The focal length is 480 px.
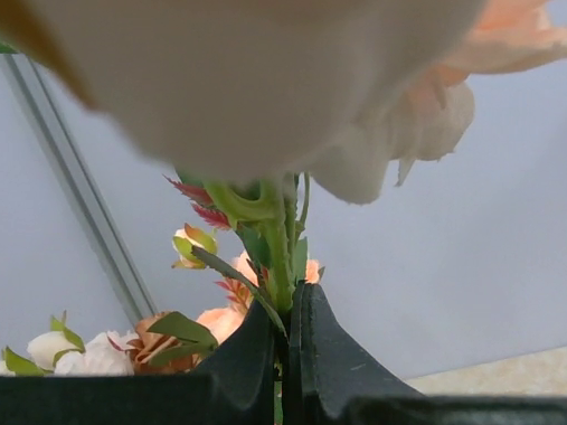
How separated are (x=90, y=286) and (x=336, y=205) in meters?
0.338

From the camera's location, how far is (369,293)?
721 mm

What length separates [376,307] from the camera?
732 mm

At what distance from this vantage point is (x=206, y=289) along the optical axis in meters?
0.729

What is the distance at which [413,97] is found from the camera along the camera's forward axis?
0.092 meters

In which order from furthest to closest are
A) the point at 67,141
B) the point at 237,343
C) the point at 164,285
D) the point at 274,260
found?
the point at 164,285
the point at 67,141
the point at 274,260
the point at 237,343

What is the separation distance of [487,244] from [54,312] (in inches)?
22.43

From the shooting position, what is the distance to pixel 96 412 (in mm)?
33

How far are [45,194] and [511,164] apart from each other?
1.928 ft

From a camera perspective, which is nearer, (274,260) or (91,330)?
(274,260)

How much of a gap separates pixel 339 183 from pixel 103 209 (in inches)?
24.75

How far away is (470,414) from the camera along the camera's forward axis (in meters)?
0.032

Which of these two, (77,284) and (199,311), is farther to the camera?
(199,311)

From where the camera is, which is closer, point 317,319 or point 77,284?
point 317,319

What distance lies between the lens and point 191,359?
0.945 feet

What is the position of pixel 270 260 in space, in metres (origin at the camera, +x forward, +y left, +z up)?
(0.119, 0.003, -0.012)

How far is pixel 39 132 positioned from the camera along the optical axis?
0.598 meters

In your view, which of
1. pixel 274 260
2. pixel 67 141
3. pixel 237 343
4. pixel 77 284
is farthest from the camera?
pixel 67 141

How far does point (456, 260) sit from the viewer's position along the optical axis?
2.286 ft

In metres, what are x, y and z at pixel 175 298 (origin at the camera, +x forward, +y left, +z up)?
(0.736, 0.165, -0.131)

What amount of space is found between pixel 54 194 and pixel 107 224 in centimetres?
9.8

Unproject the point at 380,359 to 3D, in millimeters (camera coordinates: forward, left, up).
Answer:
(776, -159, -240)

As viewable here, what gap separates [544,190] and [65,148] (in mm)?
638
